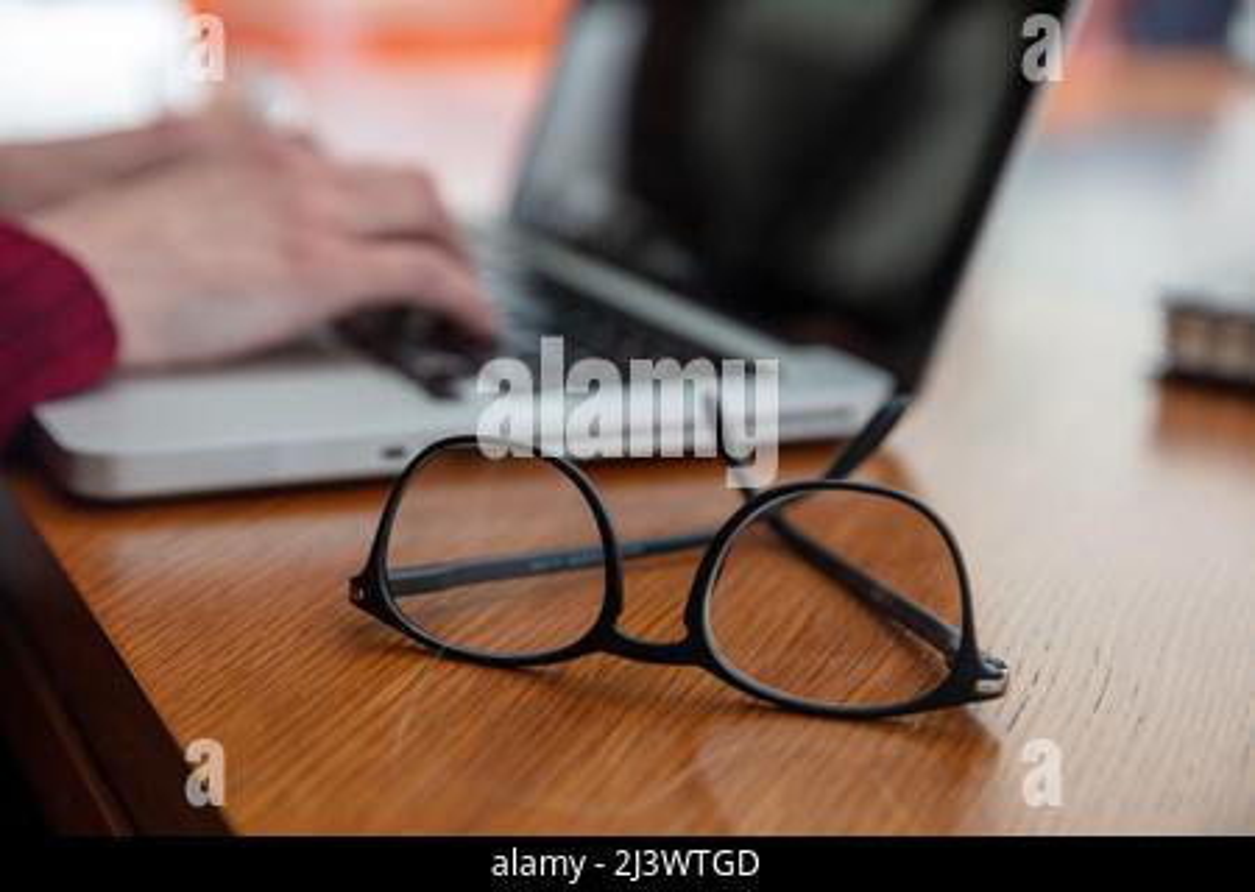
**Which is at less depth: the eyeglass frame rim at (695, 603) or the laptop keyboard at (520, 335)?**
the eyeglass frame rim

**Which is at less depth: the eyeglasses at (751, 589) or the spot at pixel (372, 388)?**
the eyeglasses at (751, 589)

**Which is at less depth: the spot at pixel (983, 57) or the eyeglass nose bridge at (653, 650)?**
the eyeglass nose bridge at (653, 650)

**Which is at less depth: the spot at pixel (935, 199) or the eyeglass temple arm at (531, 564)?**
the eyeglass temple arm at (531, 564)

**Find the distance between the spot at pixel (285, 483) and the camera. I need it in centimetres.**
61.9 centimeters

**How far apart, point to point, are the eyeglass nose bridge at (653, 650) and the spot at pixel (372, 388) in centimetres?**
16.6 centimeters

